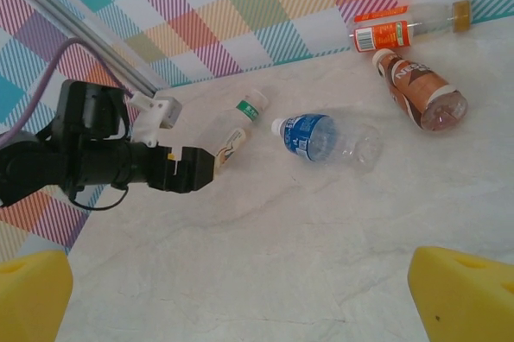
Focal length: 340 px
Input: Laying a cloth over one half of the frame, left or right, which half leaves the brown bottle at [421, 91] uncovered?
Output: left
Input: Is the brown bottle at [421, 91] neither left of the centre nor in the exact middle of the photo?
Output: yes
